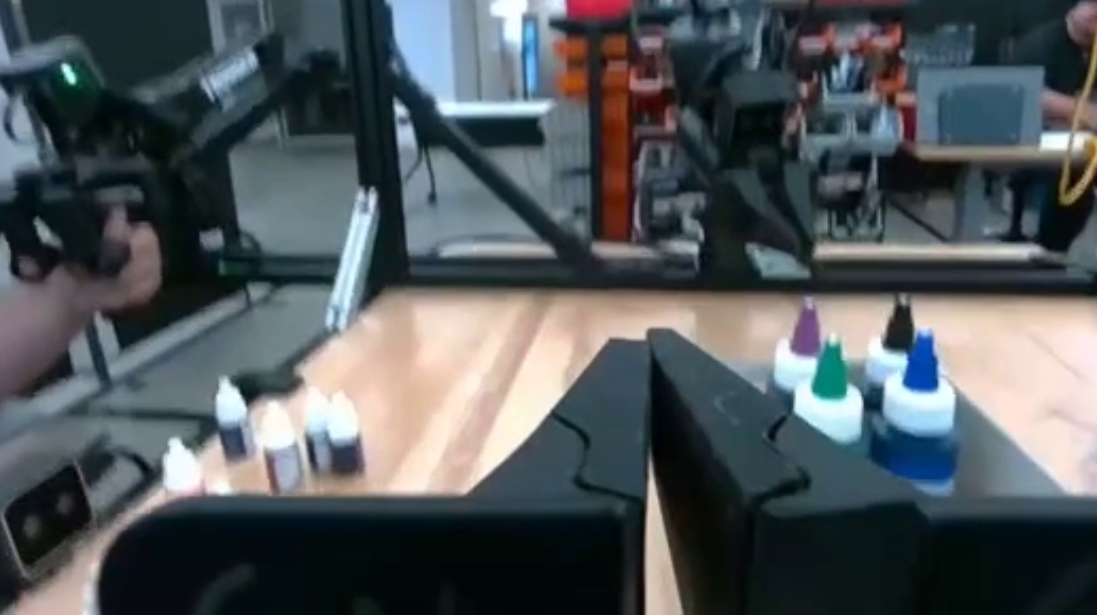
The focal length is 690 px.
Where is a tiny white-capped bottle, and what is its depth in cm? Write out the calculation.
Pixel: (228, 406)
Edges: (226, 377), (239, 459)
Size in pixels = √((239 − 226)² + (459 − 377)²) = 83 px
Real size ≈ 5.2 cm
Depth = focal length × real size / size in pixels = 690 × 5.2 / 83 = 43.2 cm
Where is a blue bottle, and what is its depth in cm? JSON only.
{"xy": [917, 423], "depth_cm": 27.6}
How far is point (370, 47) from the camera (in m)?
0.67
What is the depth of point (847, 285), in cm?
68.3
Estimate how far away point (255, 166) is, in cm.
428.5
